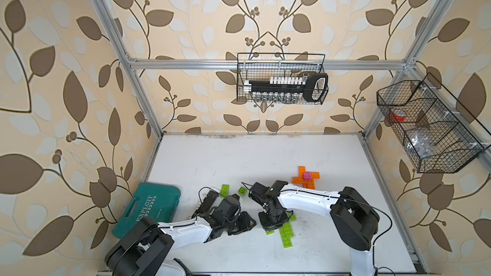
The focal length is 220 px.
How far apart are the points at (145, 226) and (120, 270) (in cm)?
9.1
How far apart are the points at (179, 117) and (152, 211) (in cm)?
52.7
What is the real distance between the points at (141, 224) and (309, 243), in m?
0.637
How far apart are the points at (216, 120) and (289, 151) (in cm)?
43.3
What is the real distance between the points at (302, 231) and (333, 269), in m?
0.170
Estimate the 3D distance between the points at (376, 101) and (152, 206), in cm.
102.0
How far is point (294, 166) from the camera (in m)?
1.089
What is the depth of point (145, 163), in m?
1.157
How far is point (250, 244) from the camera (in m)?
0.856
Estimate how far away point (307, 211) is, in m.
0.594
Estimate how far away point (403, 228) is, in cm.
93.6
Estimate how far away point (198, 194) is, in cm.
78.5
